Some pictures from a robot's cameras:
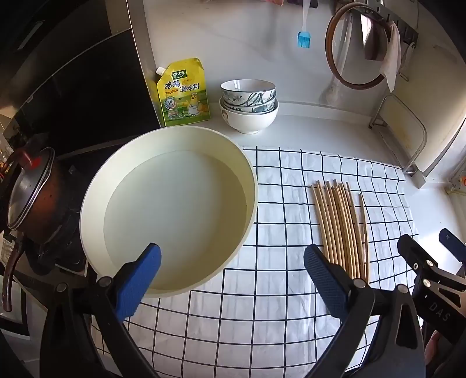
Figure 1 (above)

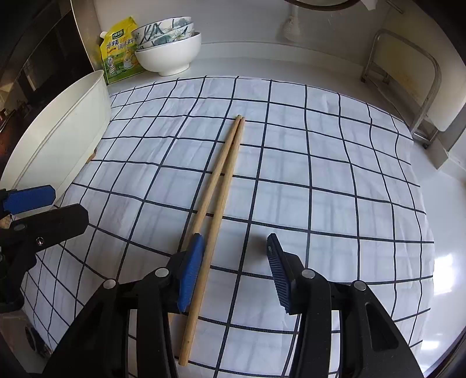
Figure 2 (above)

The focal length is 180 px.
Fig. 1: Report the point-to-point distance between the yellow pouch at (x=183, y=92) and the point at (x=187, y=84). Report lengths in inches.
~1.0 inches

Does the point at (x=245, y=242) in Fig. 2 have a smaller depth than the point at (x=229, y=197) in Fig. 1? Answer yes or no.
yes

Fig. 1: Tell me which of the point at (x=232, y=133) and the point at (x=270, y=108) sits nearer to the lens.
the point at (x=270, y=108)

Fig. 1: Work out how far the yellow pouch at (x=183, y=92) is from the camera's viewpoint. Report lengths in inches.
~15.2 inches

